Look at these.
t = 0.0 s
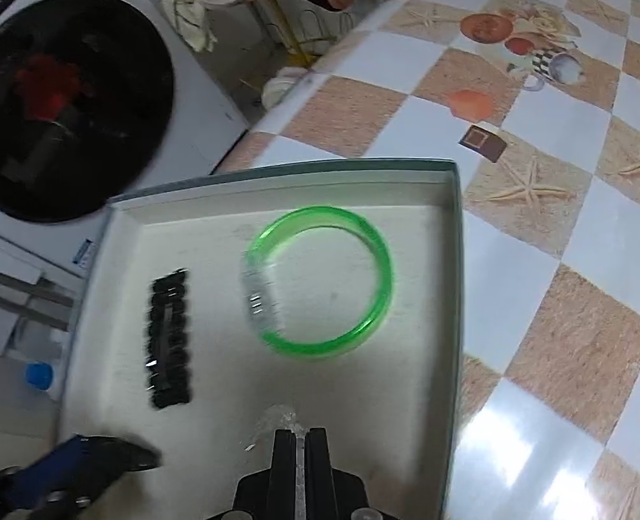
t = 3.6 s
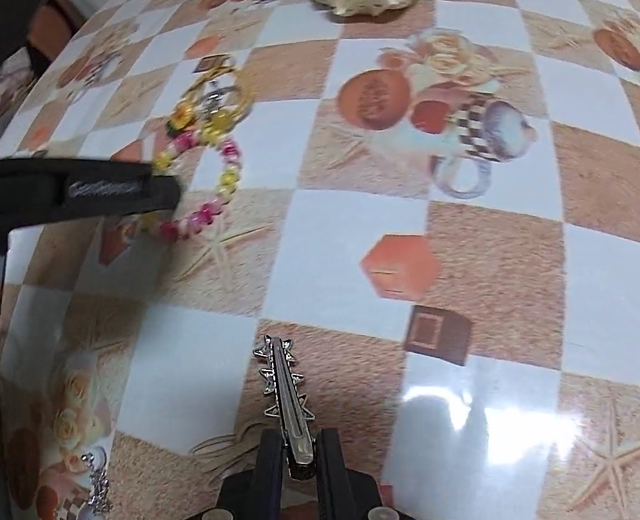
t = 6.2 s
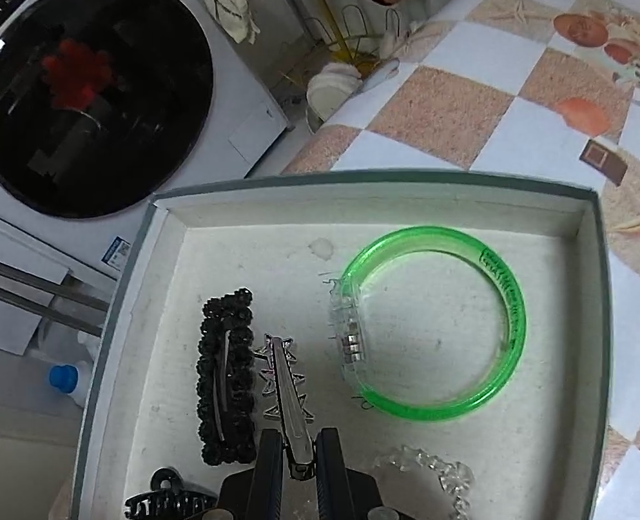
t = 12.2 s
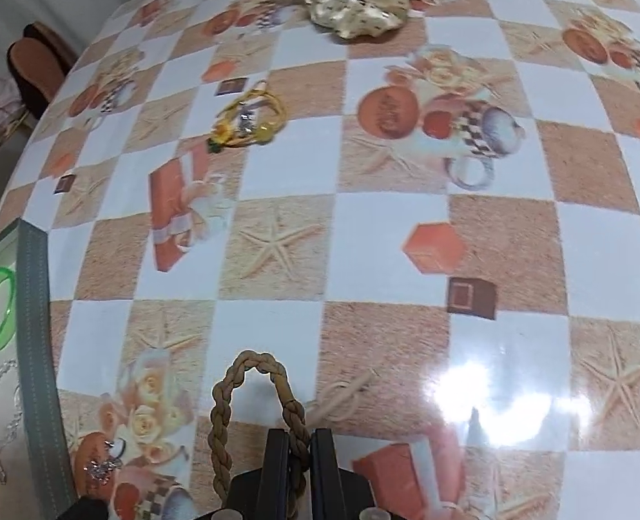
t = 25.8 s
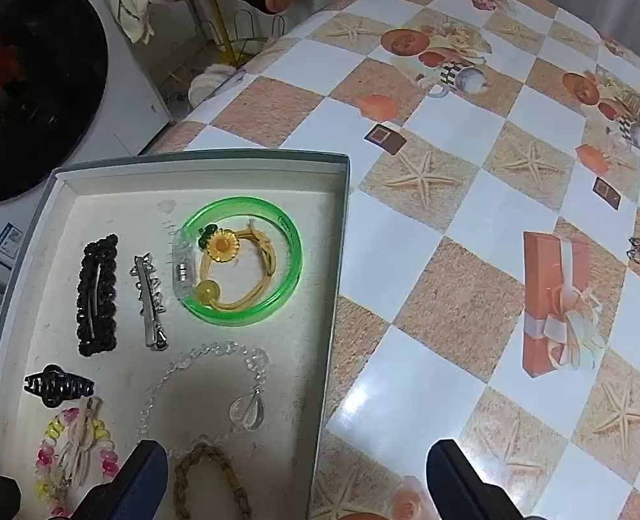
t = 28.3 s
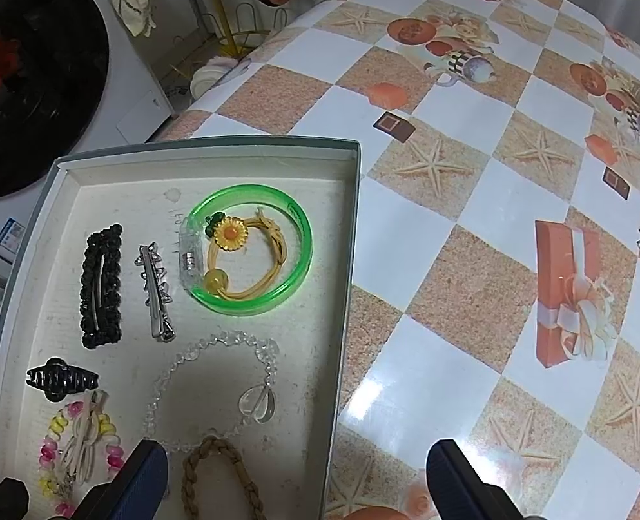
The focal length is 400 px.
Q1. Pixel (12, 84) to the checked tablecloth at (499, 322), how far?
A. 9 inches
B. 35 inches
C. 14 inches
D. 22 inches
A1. B

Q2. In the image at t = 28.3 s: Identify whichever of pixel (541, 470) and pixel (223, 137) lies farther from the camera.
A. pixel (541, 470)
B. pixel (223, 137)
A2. B

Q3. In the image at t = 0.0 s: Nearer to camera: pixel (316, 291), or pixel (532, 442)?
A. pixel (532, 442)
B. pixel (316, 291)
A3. A

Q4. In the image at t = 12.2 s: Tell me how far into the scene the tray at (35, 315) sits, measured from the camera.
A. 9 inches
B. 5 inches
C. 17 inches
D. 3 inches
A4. A

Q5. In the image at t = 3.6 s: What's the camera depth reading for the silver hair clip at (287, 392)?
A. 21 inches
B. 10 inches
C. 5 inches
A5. C

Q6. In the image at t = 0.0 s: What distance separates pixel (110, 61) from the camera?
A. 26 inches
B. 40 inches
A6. A

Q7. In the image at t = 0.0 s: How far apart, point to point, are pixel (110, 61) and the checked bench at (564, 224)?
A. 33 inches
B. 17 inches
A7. A

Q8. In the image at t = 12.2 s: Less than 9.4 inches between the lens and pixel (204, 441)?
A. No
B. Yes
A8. B

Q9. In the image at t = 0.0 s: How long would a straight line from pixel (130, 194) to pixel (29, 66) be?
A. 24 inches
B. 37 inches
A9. A

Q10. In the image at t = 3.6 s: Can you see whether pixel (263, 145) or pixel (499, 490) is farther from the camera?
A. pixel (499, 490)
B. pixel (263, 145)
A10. B

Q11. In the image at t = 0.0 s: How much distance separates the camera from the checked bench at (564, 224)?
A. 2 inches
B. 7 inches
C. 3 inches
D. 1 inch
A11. B

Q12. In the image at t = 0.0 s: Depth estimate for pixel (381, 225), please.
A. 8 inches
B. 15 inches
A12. A

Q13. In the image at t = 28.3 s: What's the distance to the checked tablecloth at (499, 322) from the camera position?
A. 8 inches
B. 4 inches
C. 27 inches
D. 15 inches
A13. A

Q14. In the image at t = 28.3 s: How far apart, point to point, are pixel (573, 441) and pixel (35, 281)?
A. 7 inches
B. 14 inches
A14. B

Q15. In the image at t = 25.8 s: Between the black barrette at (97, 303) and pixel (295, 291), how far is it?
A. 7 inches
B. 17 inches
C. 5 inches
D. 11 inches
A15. C

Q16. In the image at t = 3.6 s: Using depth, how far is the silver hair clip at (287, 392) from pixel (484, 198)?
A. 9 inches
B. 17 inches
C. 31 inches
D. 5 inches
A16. D

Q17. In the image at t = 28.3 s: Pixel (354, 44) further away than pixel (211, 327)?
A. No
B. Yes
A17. B

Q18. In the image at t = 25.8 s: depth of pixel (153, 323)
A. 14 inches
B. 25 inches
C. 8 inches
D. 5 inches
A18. C

